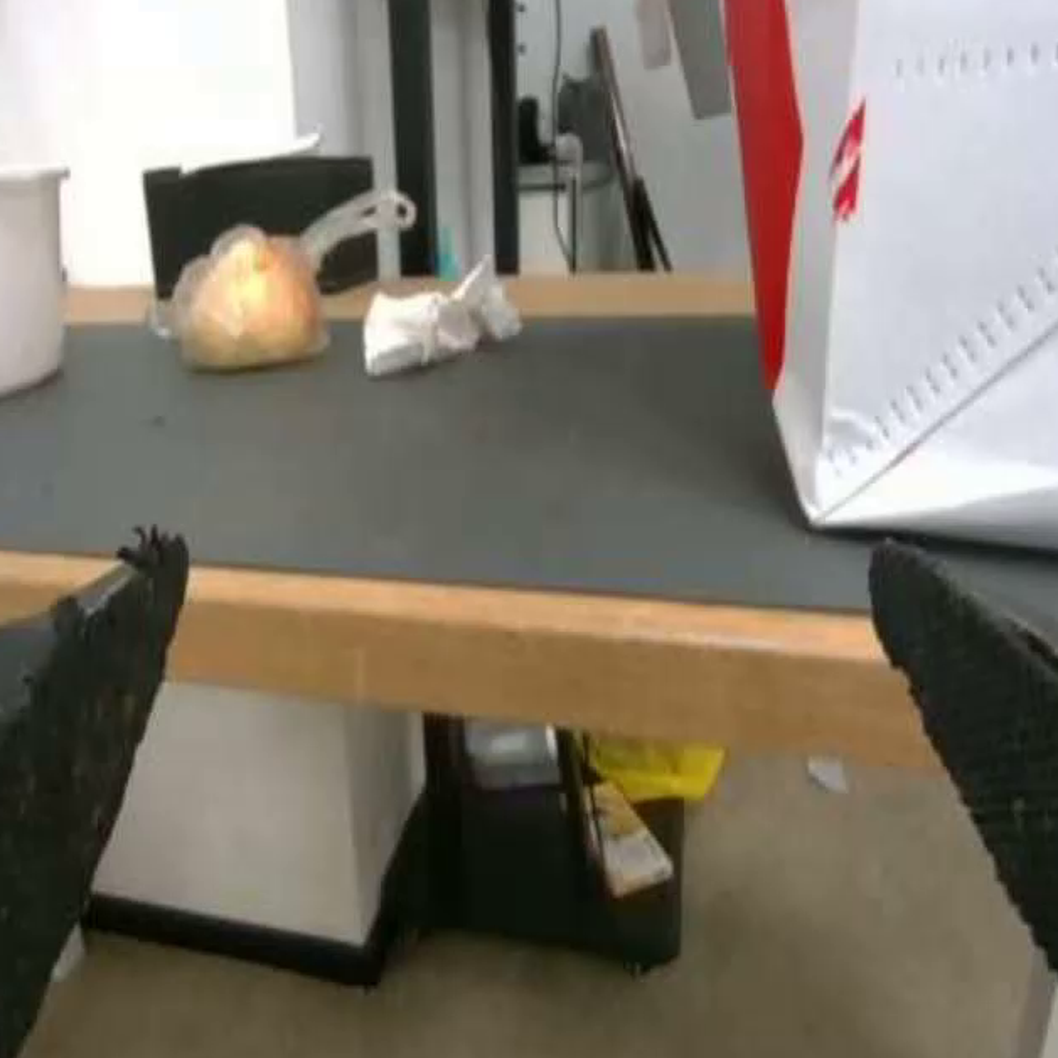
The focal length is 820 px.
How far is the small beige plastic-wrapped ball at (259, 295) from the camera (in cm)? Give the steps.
Real size ~ 8.5 cm
Edges: (173, 308), (317, 288)
Size in pixels = sqrt((317 - 173)**2 + (308 - 288)**2) = 145 px
Depth = focal length * real size / size in pixels = 820 * 8.5 / 145 = 48.1 cm
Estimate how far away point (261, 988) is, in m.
1.155
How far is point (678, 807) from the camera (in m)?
1.381
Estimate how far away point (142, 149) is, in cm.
97.2
